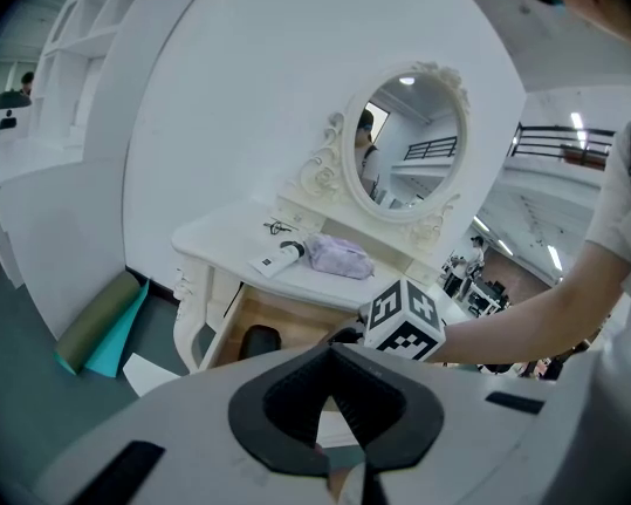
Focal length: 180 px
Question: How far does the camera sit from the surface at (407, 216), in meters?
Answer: 0.662 m

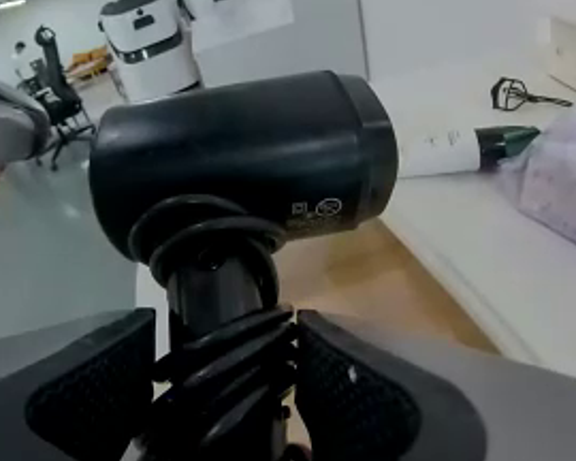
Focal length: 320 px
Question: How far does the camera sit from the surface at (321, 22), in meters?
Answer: 0.975 m

